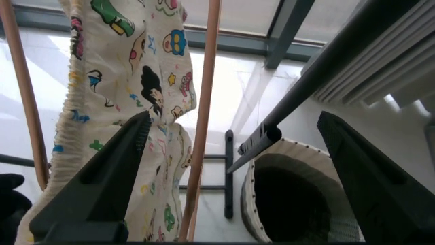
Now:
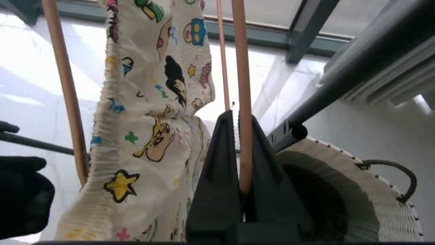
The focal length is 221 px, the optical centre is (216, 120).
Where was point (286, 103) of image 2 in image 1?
[267, 107]
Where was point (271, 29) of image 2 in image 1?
[249, 37]
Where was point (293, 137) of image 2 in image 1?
[269, 139]
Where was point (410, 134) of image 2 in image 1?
[383, 132]
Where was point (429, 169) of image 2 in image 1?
[402, 163]
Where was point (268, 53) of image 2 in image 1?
[247, 59]
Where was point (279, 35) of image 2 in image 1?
[257, 42]
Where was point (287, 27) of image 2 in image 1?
[265, 34]
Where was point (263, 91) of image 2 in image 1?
[244, 97]
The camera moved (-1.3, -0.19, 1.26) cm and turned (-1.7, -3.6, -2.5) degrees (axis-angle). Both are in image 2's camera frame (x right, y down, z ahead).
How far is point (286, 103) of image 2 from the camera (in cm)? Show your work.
Same point in image 1: (267, 107)
Lens distortion: small
Without the rotation = (267, 107) rotated by (1.7, 3.6, 2.5) degrees = (283, 103)
Disparity in x = 283 - 286 = -3 px, too small to triangulate
Depth: about 105.3 cm
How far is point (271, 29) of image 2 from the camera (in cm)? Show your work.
Same point in image 1: (249, 37)
Lens distortion: small
Without the rotation = (249, 37) rotated by (1.7, 3.6, 2.5) degrees = (268, 30)
Disparity in x = 268 - 271 = -3 px, too small to triangulate
Depth: about 110.5 cm
